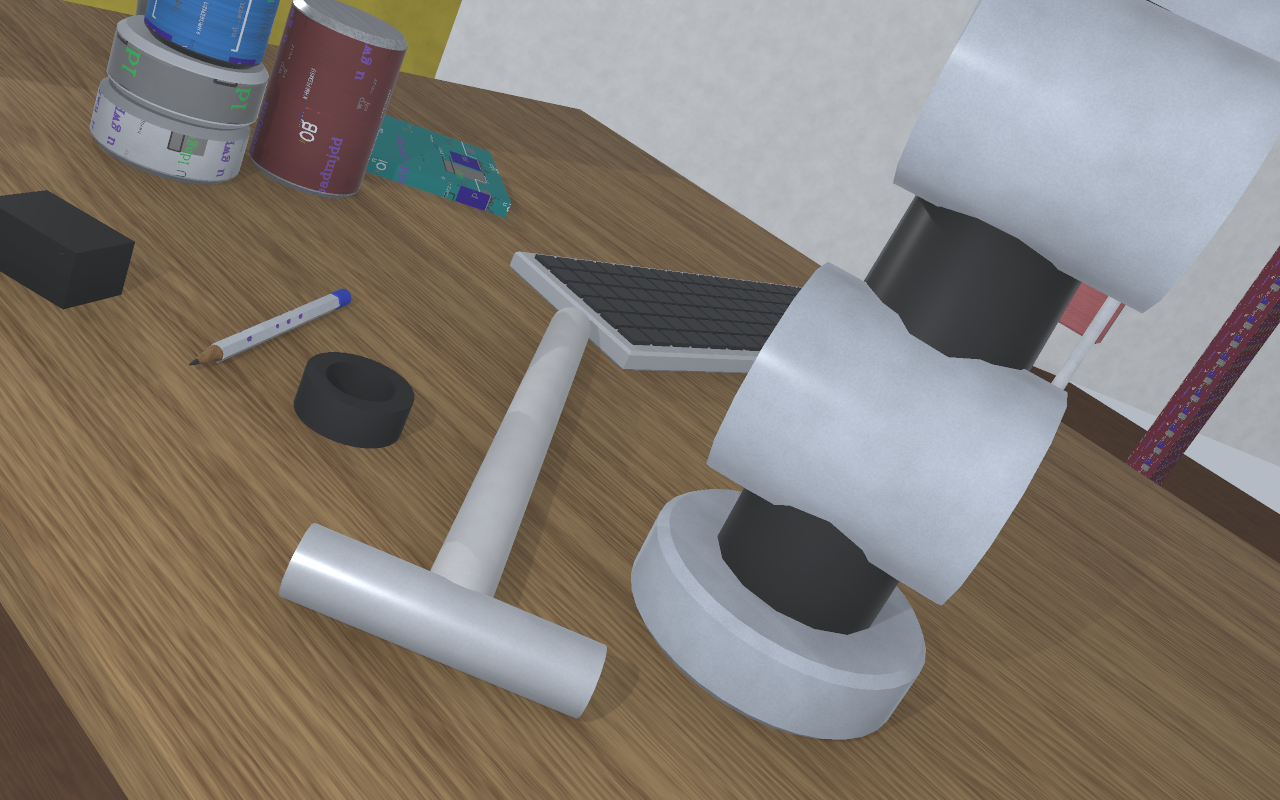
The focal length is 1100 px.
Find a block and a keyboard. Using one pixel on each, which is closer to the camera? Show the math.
Block: pixel (61, 250), depth ~ 46.6 cm
Keyboard: pixel (662, 312), depth ~ 75.4 cm
Depths: 46.6 < 75.4
Answer: block
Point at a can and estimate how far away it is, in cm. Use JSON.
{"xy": [165, 140], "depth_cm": 62.4}
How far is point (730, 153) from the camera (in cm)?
413.8
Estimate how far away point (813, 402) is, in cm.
40.2
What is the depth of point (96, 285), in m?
0.486
